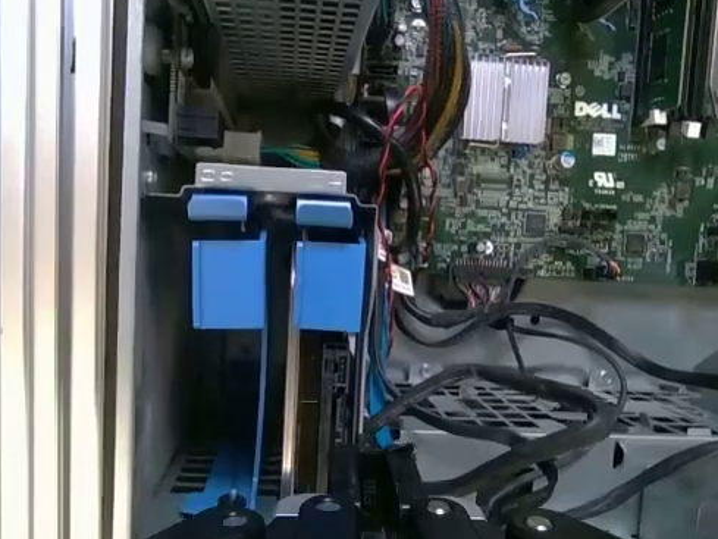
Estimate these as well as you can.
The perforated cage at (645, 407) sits 296 mm from the camera.
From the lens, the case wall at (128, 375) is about 158 mm away.
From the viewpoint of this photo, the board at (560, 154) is 320 mm away.
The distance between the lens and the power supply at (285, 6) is 178 mm.
